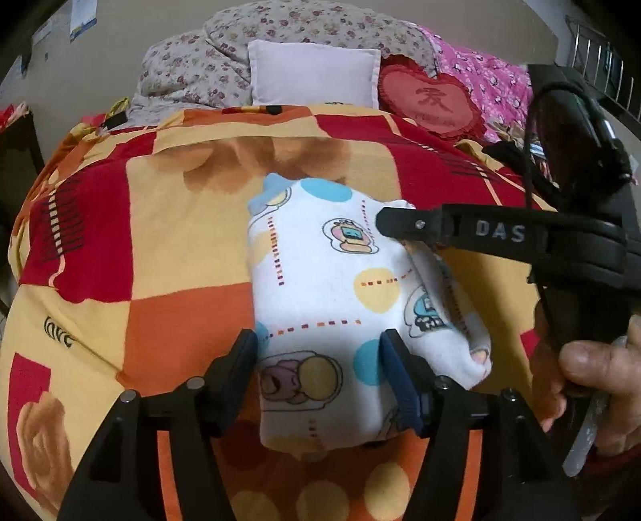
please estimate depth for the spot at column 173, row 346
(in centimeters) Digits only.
13.7
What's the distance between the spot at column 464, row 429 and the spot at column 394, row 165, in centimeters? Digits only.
21.4
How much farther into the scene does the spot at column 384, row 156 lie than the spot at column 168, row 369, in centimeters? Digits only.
7.9
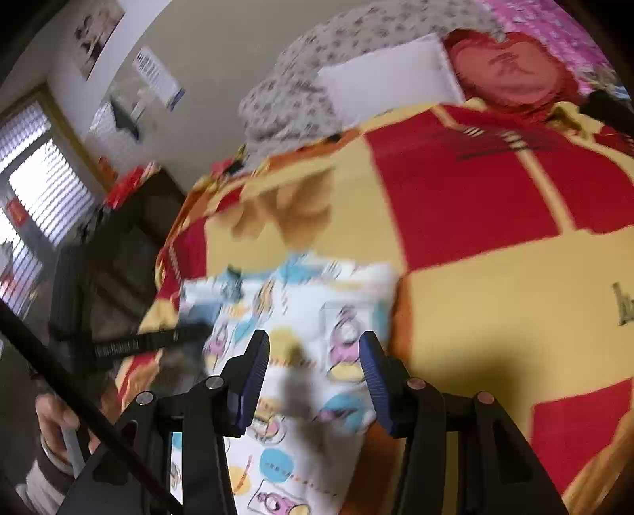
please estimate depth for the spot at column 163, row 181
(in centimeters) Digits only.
143.2
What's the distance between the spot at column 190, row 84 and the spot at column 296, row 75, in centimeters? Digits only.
79.0
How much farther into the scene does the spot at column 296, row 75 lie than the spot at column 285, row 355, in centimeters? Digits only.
48.3
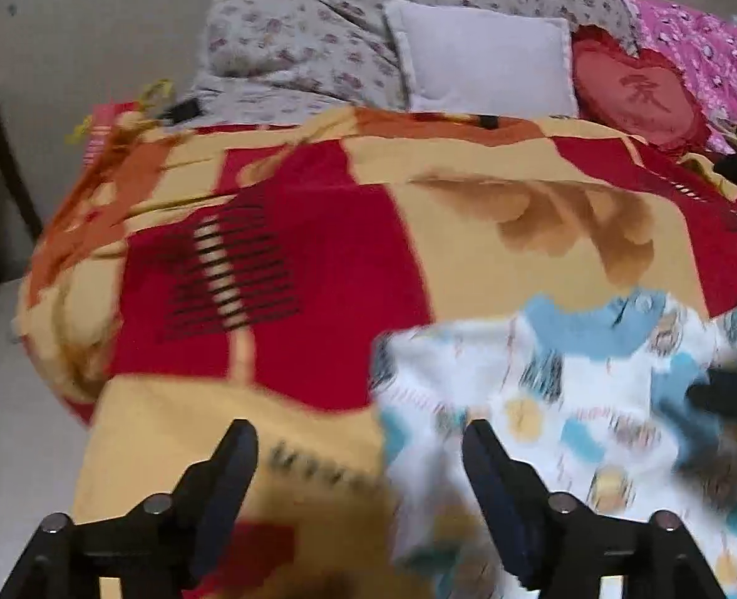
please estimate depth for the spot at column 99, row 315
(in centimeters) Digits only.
29.1
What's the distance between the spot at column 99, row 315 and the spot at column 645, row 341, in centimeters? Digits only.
44.1
